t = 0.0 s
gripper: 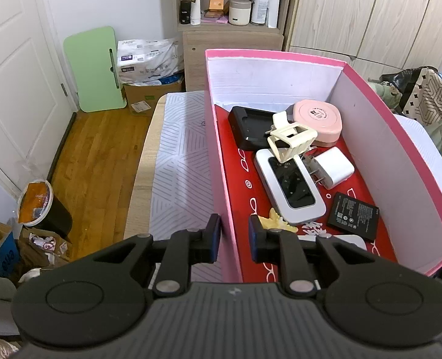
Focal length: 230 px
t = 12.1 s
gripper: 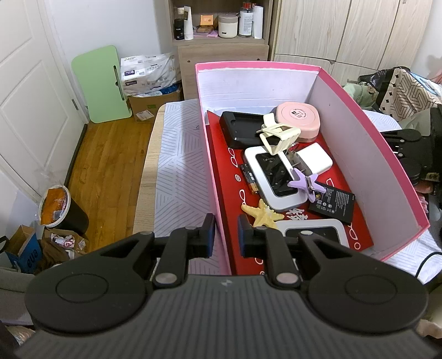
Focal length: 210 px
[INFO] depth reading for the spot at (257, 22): 0.834m
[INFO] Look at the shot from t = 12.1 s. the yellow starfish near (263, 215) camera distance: 0.214m
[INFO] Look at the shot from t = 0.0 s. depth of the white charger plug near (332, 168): 0.253m
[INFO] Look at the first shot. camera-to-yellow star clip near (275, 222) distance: 0.210m
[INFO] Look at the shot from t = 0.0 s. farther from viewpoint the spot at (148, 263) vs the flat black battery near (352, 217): the flat black battery near (352, 217)
